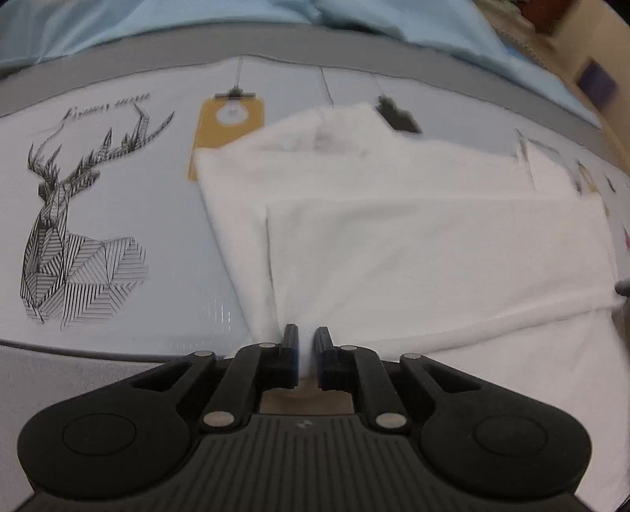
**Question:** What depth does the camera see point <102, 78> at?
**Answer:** Roughly 25.1 cm.

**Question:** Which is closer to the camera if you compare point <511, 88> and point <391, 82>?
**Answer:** Point <391, 82> is closer to the camera.

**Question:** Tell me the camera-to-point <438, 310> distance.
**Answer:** It's about 17.9 cm away.

